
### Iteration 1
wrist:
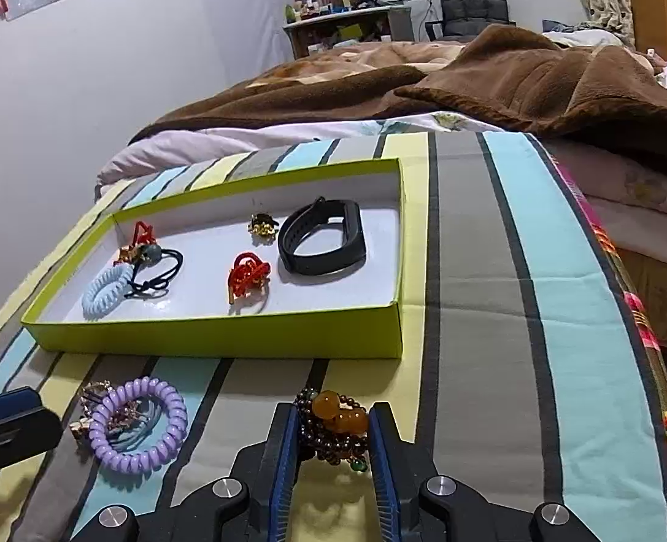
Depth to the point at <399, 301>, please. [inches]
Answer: 6.1

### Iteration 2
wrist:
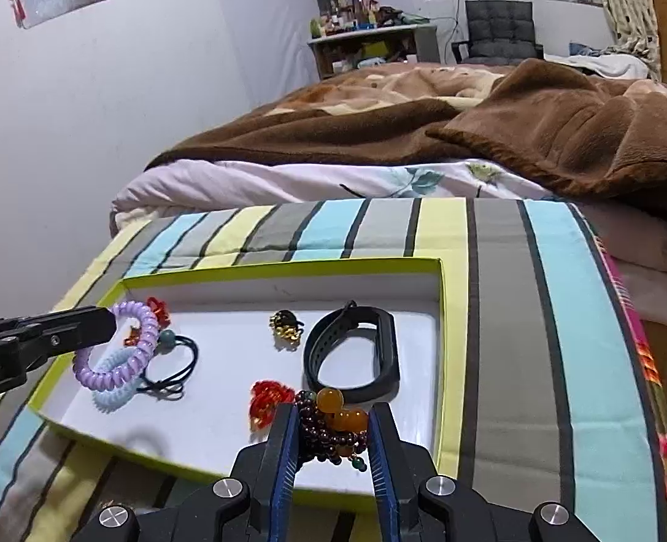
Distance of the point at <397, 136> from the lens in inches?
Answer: 27.6
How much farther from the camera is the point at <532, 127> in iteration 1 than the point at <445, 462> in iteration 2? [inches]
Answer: 10.6
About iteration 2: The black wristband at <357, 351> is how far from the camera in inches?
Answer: 8.9
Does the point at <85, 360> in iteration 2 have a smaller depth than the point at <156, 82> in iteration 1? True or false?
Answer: True
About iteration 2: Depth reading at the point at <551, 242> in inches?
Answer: 10.8
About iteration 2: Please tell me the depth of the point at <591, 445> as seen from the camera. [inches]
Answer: 5.5
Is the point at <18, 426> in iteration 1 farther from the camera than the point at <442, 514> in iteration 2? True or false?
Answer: True
